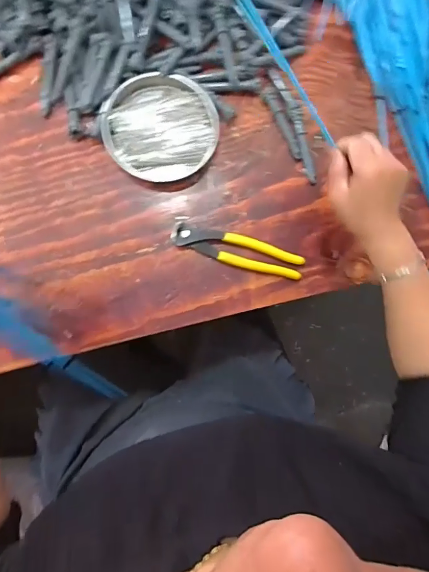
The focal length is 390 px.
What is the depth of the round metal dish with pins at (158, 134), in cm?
49.0
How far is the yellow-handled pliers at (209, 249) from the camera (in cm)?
49.9
